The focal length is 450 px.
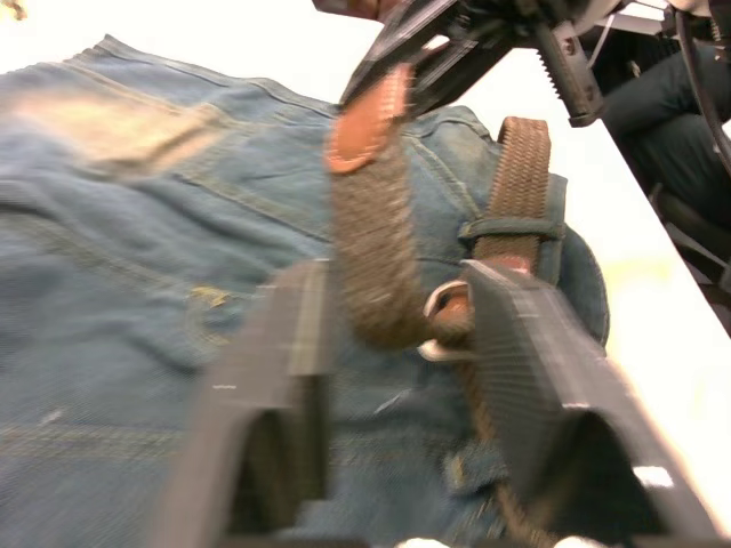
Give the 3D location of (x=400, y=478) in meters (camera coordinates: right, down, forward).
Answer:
(0.015, 0.087, 0.186)

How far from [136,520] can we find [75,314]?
116mm

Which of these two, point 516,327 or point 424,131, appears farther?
point 424,131

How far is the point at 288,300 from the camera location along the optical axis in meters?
0.077

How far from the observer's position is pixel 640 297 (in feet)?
1.000

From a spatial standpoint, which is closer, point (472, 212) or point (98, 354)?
point (98, 354)

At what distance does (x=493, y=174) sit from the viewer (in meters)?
0.338

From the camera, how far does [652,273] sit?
12.77 inches

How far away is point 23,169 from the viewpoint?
0.290 meters

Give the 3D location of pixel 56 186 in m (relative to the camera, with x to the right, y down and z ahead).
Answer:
(-0.191, -0.051, 0.280)

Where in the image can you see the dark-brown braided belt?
(371, 246)

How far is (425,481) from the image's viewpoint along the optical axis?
0.185 metres

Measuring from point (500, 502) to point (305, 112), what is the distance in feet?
1.153

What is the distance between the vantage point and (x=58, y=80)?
0.395 m

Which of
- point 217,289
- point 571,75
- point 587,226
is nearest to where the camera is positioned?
point 571,75

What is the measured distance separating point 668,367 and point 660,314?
4.4cm

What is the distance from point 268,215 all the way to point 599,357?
263mm

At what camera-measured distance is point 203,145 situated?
0.358 meters
